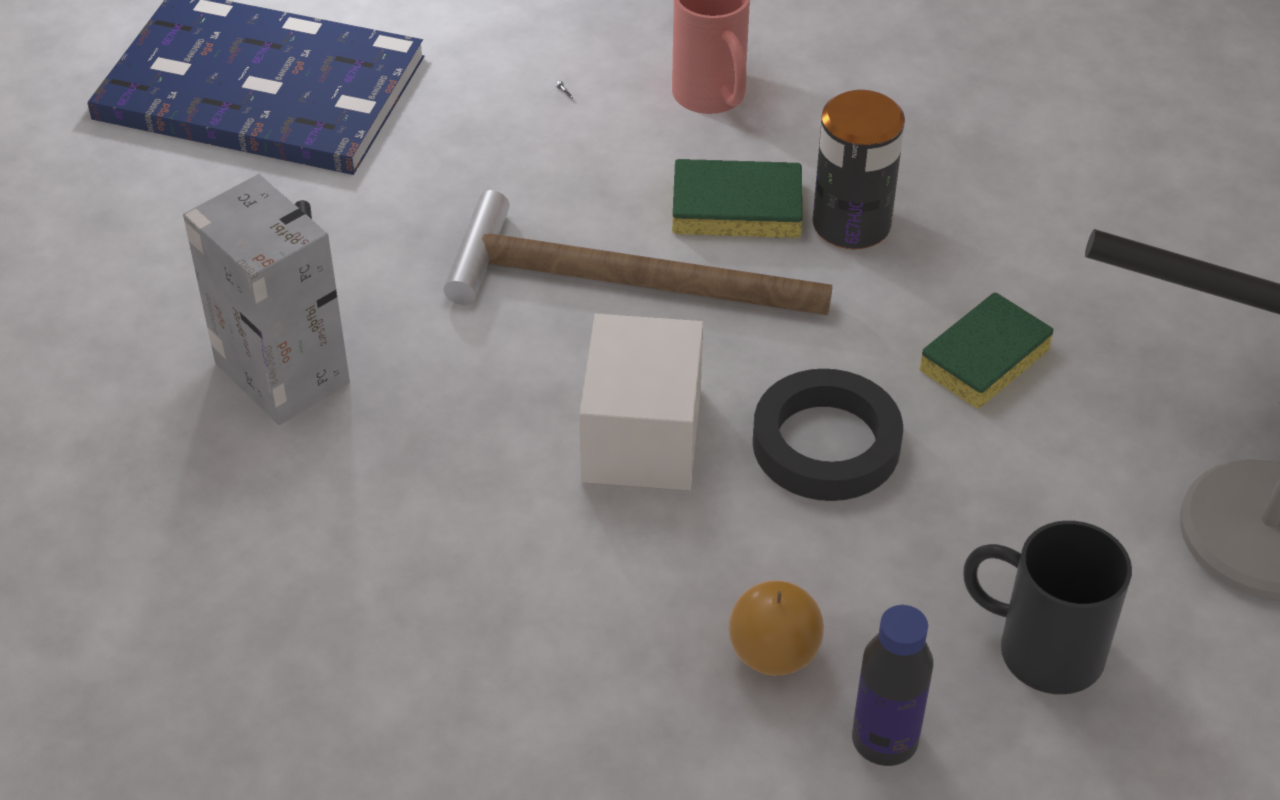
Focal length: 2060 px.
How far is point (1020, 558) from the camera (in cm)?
137.1
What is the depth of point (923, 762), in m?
1.38
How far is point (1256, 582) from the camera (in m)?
1.46
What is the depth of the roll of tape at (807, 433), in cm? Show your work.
Real size ≈ 11.1 cm
Edge pixels: (753, 429), (901, 440)
Size in the image = √((901 - 753)² + (440 - 429)²) = 148 px
Depth = focal length × real size / size in the image = 2060 × 11.1 / 148 = 154.5 cm
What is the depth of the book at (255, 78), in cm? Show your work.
Real size ≈ 25.2 cm
Edge pixels: (125, 51), (393, 108)
Size in the image = √((393 - 125)² + (108 - 51)²) = 274 px
Depth = focal length × real size / size in the image = 2060 × 25.2 / 274 = 189.5 cm
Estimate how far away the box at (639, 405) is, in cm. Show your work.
Real size ≈ 12.6 cm
Edge pixels: (633, 485), (646, 317)
Size in the image = √((646 - 633)² + (485 - 317)²) = 169 px
Depth = focal length × real size / size in the image = 2060 × 12.6 / 169 = 153.6 cm
